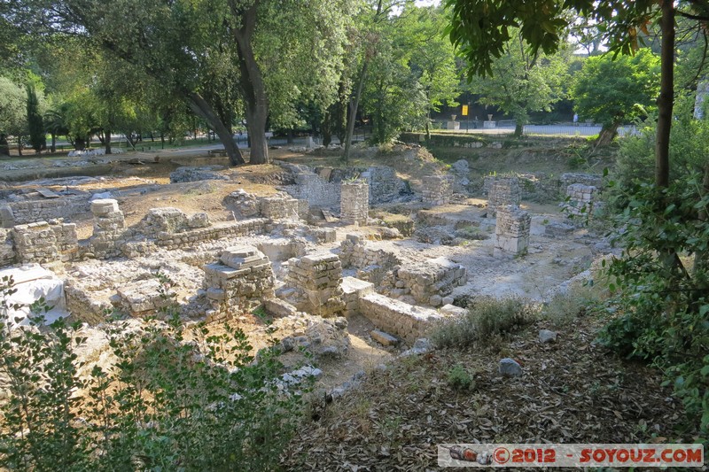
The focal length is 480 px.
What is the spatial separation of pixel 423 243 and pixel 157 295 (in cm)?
891

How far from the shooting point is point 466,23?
411 cm

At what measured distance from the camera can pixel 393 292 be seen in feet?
36.7

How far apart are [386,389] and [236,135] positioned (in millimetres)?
48054

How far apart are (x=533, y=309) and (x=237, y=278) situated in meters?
5.34

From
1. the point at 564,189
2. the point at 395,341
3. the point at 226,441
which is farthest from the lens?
the point at 564,189

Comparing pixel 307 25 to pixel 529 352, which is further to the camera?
pixel 307 25

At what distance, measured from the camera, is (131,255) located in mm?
12383

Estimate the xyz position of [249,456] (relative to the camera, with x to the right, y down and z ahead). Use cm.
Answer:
(-71, 149, 325)

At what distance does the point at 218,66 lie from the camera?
2170 centimetres

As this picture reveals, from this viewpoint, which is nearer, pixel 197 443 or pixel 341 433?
pixel 197 443

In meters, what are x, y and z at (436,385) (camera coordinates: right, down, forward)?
(0.76, 1.39, 4.45)

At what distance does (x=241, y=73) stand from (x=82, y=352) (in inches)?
721

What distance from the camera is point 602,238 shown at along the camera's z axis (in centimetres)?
1518

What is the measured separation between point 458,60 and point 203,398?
1788 inches

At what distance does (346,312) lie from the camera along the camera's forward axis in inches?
395

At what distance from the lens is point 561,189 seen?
23.7 m

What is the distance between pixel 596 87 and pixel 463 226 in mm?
13245

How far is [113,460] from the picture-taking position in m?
2.76

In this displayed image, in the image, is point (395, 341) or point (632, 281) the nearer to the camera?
point (632, 281)

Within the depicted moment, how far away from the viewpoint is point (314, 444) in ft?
12.9

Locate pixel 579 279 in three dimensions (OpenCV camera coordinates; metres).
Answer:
(4.39, 0.85, 9.40)

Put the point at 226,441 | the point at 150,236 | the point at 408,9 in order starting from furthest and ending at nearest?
the point at 408,9 → the point at 150,236 → the point at 226,441
